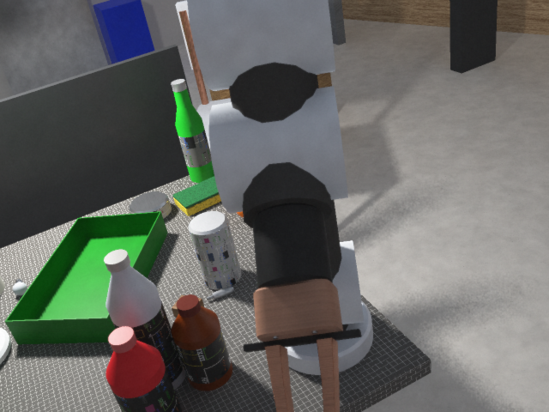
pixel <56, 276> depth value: 1.06 m
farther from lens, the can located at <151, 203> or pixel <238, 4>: The can located at <151, 203>
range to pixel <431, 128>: 2.75 m
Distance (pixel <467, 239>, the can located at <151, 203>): 1.24 m
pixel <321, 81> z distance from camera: 2.91 m
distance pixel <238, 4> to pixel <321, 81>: 2.48 m
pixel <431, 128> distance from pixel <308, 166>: 2.36 m
